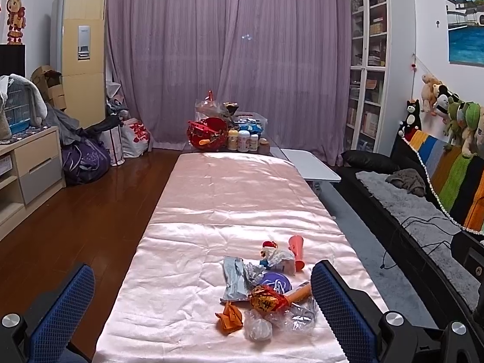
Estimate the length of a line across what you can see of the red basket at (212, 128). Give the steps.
Physical size ≈ 20.9 cm
Opposite edges: (187, 134), (227, 134)
Apparent size = 227 - 187 = 40 px
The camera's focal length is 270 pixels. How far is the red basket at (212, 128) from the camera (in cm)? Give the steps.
Distance = focal length × physical size / apparent size = 270 × 20.9 / 40 = 141.1 cm
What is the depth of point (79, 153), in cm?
187.8
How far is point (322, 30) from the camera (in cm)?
213.4
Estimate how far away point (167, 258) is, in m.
0.565
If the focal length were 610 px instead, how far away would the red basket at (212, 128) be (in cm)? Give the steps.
Distance = focal length × physical size / apparent size = 610 × 20.9 / 40 = 318.7 cm
